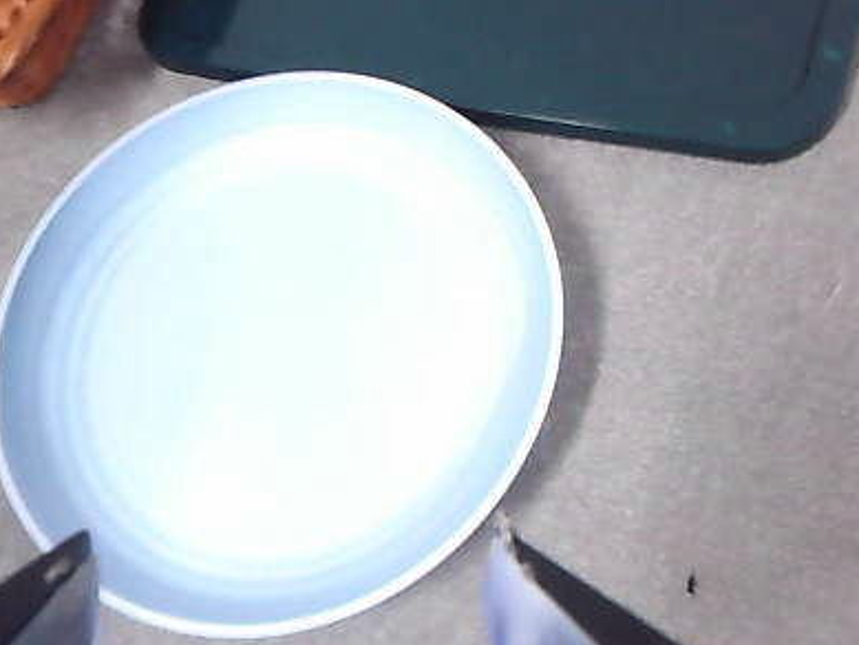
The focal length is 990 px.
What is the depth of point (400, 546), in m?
0.310
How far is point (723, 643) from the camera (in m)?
0.279
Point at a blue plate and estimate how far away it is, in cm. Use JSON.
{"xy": [277, 347], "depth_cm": 35.1}
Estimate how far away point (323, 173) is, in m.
0.371
